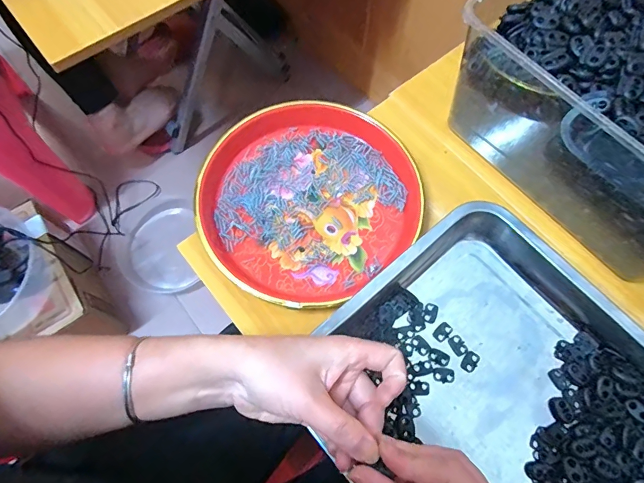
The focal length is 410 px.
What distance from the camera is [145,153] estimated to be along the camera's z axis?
43.68 inches

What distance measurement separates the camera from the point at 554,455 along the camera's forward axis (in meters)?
0.36

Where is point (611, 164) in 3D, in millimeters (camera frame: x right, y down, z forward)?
(241, -64, 348)

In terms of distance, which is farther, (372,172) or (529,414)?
(372,172)

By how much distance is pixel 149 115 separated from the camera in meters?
1.00

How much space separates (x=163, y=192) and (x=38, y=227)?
11.37 inches

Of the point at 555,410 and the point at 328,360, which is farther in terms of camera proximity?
the point at 555,410

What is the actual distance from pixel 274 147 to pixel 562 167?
292 mm

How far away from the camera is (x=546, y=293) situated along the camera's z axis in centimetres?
43.3

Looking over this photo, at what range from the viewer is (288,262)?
16.29 inches

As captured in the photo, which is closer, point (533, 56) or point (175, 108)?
point (533, 56)

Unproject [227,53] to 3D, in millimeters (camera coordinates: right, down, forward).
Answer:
(-266, -528, 1155)

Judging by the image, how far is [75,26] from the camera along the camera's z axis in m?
0.69

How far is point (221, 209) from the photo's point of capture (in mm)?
431

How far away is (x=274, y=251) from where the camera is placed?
418 millimetres

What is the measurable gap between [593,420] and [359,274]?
241 mm

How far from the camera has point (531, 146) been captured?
403 mm

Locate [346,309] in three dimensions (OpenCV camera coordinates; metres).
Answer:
(0.021, 0.060, 0.361)

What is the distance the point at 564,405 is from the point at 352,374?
0.22m

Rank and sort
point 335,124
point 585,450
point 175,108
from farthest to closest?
point 175,108
point 335,124
point 585,450

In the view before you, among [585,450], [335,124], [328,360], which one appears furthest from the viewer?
[335,124]

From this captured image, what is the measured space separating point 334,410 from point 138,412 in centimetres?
13.7

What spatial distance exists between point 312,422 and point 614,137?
0.32 meters
